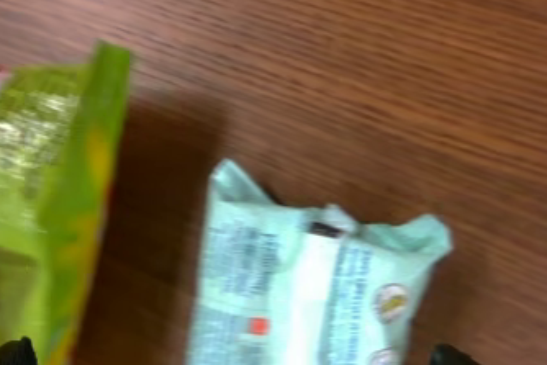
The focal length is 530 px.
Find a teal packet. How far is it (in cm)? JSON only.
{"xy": [311, 279], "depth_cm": 15.7}
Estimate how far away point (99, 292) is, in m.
0.21
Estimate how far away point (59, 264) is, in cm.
17.1
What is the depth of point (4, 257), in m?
0.20
